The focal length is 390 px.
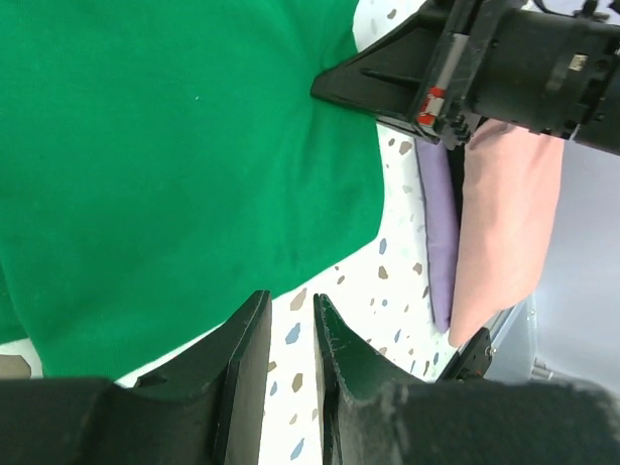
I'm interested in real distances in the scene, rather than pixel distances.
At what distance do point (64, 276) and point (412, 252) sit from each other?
1.021 feet

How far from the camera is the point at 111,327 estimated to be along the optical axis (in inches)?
7.53

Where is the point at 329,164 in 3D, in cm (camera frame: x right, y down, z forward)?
(1.4, -4.9, 28.5)

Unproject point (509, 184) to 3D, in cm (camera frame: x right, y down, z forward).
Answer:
(17.6, -4.3, 34.3)

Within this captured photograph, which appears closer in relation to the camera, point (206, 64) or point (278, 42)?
point (206, 64)

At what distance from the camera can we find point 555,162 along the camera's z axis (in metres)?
0.44

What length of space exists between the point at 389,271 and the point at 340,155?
0.457ft

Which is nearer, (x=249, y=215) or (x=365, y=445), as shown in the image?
(x=365, y=445)

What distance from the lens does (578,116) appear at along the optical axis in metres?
0.19

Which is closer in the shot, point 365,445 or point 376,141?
point 365,445

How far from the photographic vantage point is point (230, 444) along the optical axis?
3.22 inches

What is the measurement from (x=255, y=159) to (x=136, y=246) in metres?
0.09

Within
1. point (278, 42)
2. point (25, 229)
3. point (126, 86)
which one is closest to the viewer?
point (25, 229)

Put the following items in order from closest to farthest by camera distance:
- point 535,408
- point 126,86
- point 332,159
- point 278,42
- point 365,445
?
point 535,408
point 365,445
point 126,86
point 278,42
point 332,159

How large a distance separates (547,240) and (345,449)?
0.51m

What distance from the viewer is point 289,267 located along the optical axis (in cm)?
27.7

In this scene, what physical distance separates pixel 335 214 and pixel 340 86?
0.09 m

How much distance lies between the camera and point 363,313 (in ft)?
1.17

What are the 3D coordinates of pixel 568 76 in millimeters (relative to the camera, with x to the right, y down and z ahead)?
(123, -75, 185)

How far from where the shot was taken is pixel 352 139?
29.1 centimetres

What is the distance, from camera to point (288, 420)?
1.007 ft

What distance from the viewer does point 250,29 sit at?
8.90 inches

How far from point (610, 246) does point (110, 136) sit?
0.66m
